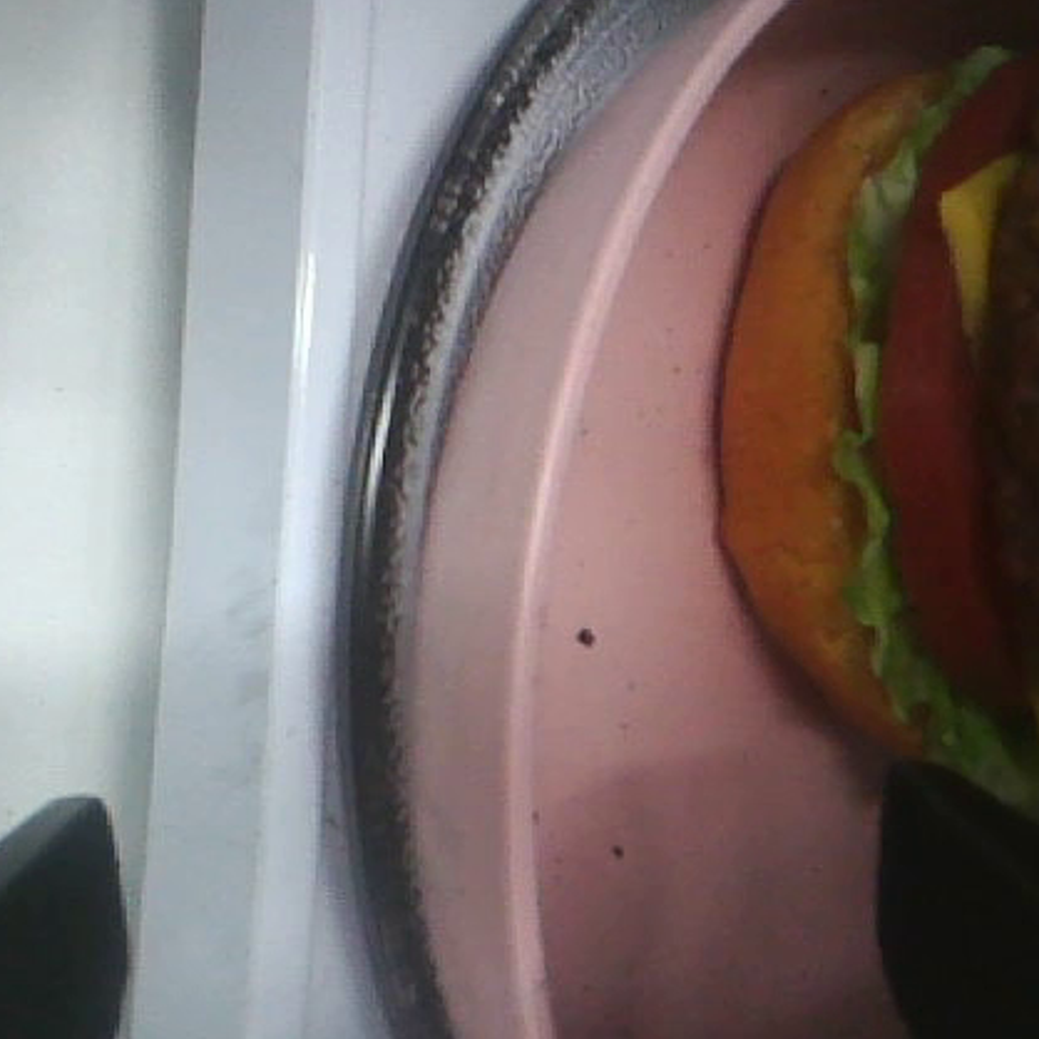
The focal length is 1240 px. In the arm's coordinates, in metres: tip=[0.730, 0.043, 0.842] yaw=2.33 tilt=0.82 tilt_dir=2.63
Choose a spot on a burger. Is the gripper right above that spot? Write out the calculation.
Burger: pixel (1000, 381)
Where the gripper would land: (487, 863)
Error right in the picture ≈ 0.072 m
Error up in the picture ≈ 0.046 m
Picture right, in the arm's axes = (cos(yaw), sin(yaw)) = (cos(2.33), sin(2.33)) = (-0.688, 0.725)
Picture up, in the arm's axes = (-sin(yaw), cos(yaw)) = (-0.725, -0.688)
Move = error right * picture right + error up * picture up = 0.072 * (-0.688, 0.725) + 0.046 * (-0.725, -0.688) = (-0.083, 0.021) m
New position = tip + move = (0.730, 0.043) + (-0.083, 0.021) = (0.647, 0.064) m
Length of the move = sqrt((-0.083)^2 + 0.021^2) = 0.086 m
Lined up (within 0.02 m)? 0.086 >= 0.02, so no
